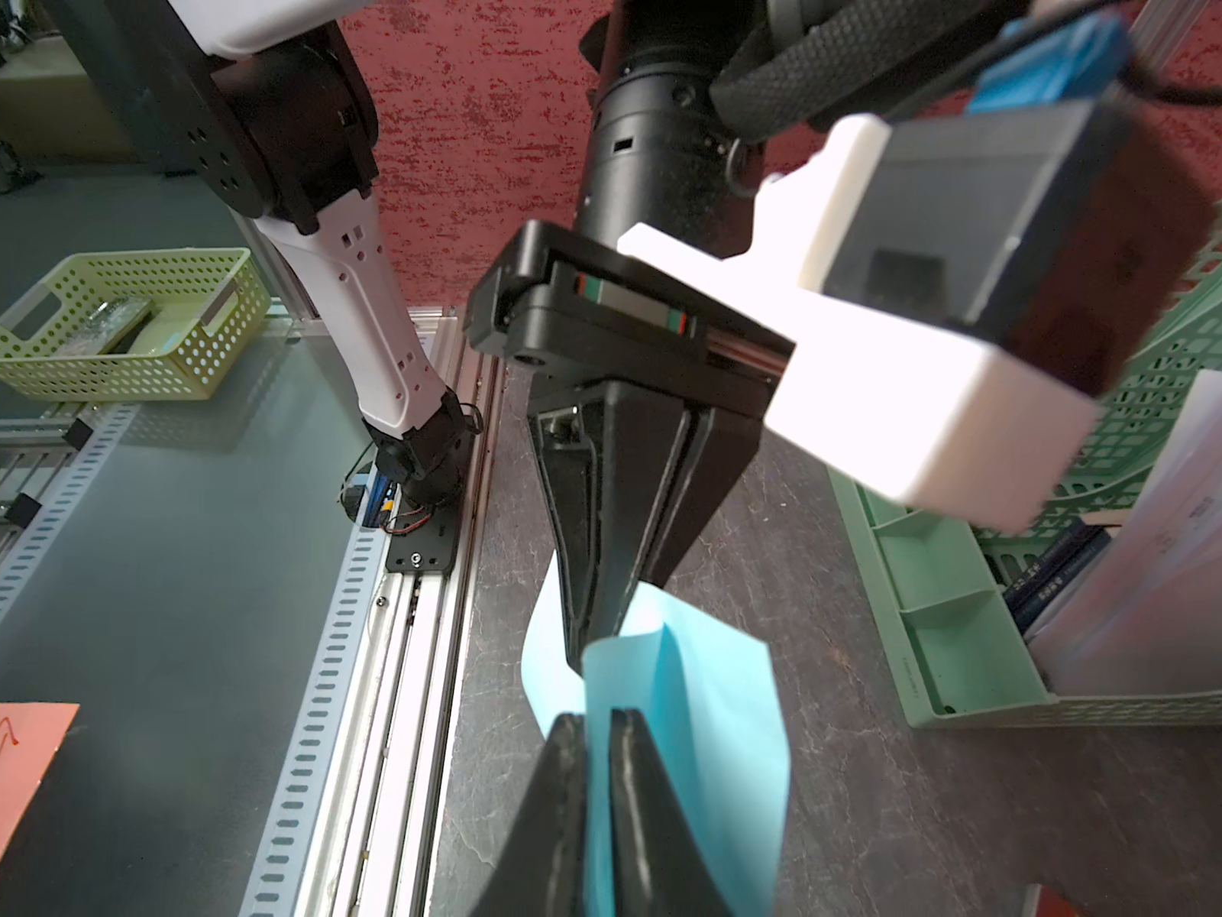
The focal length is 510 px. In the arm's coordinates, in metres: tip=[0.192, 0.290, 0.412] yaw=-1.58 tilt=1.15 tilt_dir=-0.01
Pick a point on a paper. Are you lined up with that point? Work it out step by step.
Paper: pixel (708, 715)
Spot straight below the gripper: (594, 742)
Error right in the picture ≈ 0.023 m
Error up in the picture ≈ 0.006 m
Picture right, in the arm's axes = (cos(yaw), sin(yaw)) = (cos(-1.58), sin(-1.58)) = (-0.009, -1.000)
Picture up, in the arm's axes = (-sin(yaw), cos(yaw)) = (1.000, -0.009)
Move = error right × picture right + error up × picture up = 0.023 × (-0.009, -1.000) + 0.006 × (1.000, -0.009) = (0.006, -0.023) m
Goal = tip + move = (0.192, 0.290) + (0.006, -0.023) = (0.198, 0.267) m
Length of the move = √(0.006² + (-0.023)²) = 0.024 m
Lined up (within 0.02 m)? 0.024 ≥ 0.02, so no
